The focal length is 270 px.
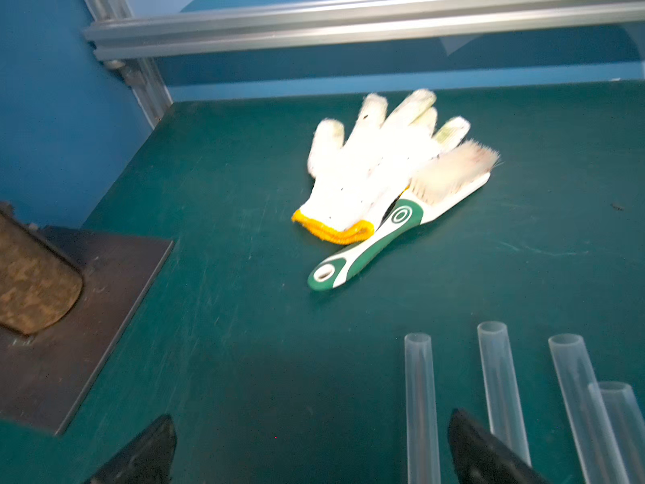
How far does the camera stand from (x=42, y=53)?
0.273 metres

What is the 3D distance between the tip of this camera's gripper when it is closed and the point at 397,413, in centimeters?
7.6

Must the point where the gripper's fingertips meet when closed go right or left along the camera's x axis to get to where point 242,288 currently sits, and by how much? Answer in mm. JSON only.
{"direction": "left", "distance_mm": 56}

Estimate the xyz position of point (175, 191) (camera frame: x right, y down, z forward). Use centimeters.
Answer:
(-14.7, -4.7, 26.7)

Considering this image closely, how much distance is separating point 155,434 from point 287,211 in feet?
0.601

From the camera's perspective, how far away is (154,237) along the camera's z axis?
9.04 inches

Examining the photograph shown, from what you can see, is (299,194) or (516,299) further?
(299,194)

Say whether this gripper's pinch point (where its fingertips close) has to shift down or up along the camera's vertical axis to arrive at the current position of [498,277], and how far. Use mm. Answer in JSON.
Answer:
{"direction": "up", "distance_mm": 31}

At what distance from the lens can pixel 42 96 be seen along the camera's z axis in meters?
0.271

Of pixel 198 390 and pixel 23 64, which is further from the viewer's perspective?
pixel 23 64

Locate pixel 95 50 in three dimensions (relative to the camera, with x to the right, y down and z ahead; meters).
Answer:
(-0.272, -0.214, 0.321)

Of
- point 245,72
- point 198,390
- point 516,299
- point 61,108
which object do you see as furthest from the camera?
point 245,72

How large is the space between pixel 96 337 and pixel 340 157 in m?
0.226

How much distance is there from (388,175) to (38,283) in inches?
10.38

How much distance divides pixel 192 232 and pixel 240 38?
0.783 feet

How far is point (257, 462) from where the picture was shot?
13.7cm

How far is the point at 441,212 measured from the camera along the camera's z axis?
22.0cm

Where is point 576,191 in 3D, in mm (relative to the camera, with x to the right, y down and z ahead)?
(206, -38, 231)

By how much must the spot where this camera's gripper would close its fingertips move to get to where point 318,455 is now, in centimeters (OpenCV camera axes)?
(0.1, 5.0, 4.4)

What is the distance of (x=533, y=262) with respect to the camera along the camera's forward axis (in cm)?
19.5

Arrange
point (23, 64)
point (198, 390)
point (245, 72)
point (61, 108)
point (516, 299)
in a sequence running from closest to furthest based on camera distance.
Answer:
point (198, 390) → point (516, 299) → point (23, 64) → point (61, 108) → point (245, 72)

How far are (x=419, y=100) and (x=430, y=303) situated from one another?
0.216 metres

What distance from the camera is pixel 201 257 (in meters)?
0.217

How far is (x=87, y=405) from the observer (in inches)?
6.13

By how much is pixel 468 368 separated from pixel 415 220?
0.328 ft

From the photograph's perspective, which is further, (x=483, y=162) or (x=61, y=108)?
(x=61, y=108)

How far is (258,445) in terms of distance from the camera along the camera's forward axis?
141mm
